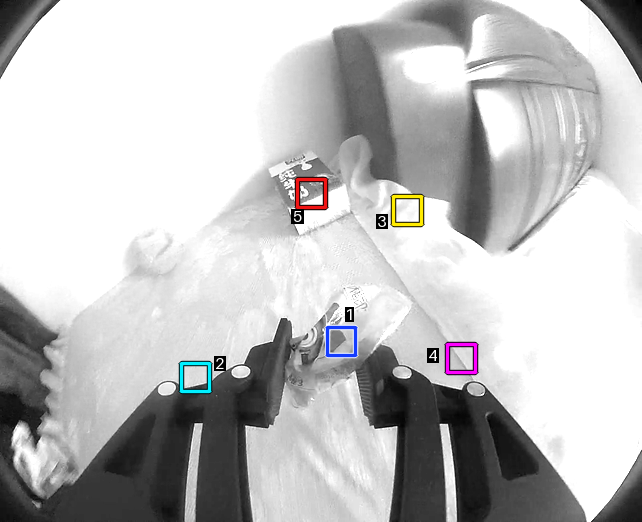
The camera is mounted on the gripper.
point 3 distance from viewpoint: 0.219m.
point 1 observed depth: 0.092m.
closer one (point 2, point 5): Point 2.
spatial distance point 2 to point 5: 0.193m.
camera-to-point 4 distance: 0.139m.
